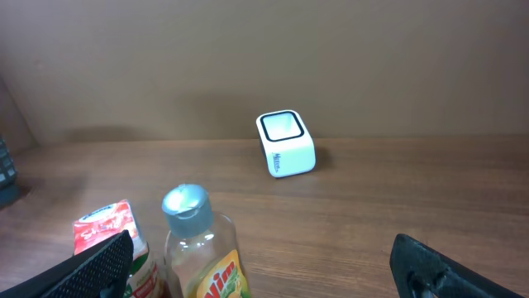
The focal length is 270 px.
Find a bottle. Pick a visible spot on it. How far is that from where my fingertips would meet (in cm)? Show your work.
Where the fingertips would meet: pixel (261, 246), depth ≈ 9.5 cm
Bottle: pixel (207, 273), depth ≈ 18.7 cm
Forward = object depth - fingertip depth = 18.7 - 9.5 = 9.2 cm
Right of the fingertips ≈ -3.8 cm
Down from the fingertips ≈ 5.3 cm
Distance = sqrt(forward^2 + right^2 + down^2) = sqrt(9.2^2 + (-3.8)^2 + 5.3^2) = 11.3 cm
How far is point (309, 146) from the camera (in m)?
0.488
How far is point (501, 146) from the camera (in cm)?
49.1
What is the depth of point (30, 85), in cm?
80.9
